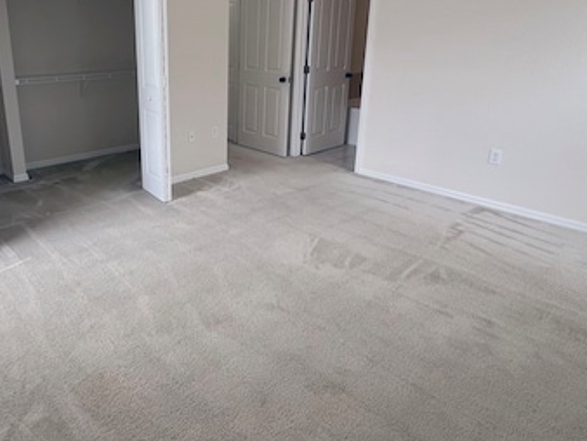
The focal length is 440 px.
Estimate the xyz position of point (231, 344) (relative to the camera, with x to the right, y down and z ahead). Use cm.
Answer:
(-33, 59, 223)

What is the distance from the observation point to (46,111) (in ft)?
13.9

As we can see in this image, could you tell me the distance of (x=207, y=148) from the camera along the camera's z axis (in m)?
4.44

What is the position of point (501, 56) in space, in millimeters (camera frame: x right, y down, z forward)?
(1599, -1351, 3739)

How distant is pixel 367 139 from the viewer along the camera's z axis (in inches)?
184

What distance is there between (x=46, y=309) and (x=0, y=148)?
277 cm

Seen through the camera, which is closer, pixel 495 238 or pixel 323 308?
pixel 323 308

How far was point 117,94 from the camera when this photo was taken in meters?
4.83

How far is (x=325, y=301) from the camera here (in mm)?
2650

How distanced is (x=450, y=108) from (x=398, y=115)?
18.9 inches

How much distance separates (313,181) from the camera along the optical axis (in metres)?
4.55

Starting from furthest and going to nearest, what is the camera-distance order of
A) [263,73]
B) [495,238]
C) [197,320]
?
[263,73]
[495,238]
[197,320]

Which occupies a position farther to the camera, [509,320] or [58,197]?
[58,197]

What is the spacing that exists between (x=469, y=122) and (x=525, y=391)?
2.48 meters

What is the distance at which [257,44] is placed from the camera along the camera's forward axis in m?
5.06

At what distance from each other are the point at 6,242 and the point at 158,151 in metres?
1.42

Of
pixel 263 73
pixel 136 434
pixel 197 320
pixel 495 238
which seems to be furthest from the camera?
pixel 263 73

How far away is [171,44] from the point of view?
3.68m

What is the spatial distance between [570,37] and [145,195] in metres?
3.55

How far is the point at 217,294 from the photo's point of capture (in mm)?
2597

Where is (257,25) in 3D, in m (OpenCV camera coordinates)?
(-0.45, -2.36, 4.98)

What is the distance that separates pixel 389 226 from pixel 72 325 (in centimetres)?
243

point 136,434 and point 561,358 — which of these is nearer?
point 136,434
